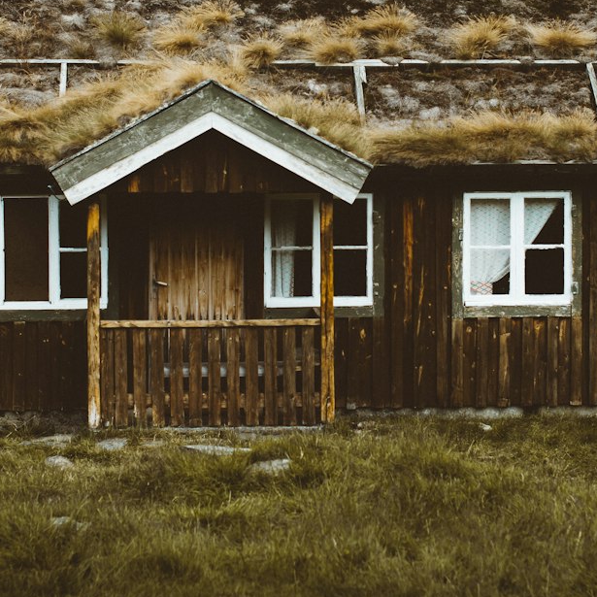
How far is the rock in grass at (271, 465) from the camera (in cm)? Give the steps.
Edge pixels: (250, 470), (291, 464)
Actual size ≈ 37.4 cm
Apparent size = √((291 - 250)² + (470 - 464)²) = 41 px
Focal length ≈ 1180 px
Depth = focal length · actual size / apparent size = 1180 · 37.4 / 41 = 1076.4 cm
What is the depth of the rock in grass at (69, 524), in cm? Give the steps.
Edge pixels: (49, 520), (89, 526)
Actual size ≈ 29.9 cm
Apparent size = √((89 - 49)² + (526 - 520)²) = 40 px
Depth = focal length · actual size / apparent size = 1180 · 29.9 / 40 = 882.0 cm
